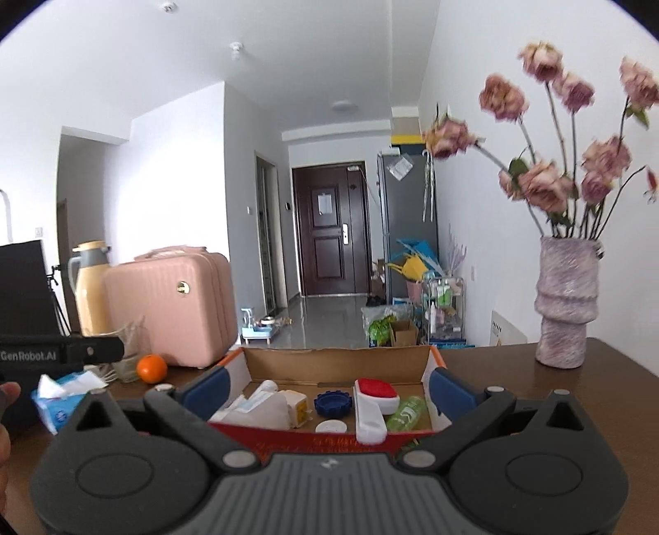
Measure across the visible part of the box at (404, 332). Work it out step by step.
Real size ~ 21.4 cm
Opposite edges: (390, 334), (418, 332)
Size in pixels = sqrt((418 - 390)**2 + (334 - 332)**2) = 28 px
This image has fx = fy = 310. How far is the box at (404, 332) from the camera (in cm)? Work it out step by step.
Depth = focal length * real size / size in pixels = 310 * 21.4 / 28 = 236.9 cm
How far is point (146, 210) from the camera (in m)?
2.81
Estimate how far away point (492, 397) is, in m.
0.08
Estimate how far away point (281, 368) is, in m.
0.52
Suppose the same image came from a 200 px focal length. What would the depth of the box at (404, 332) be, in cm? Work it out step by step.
Depth = focal length * real size / size in pixels = 200 * 21.4 / 28 = 152.9 cm
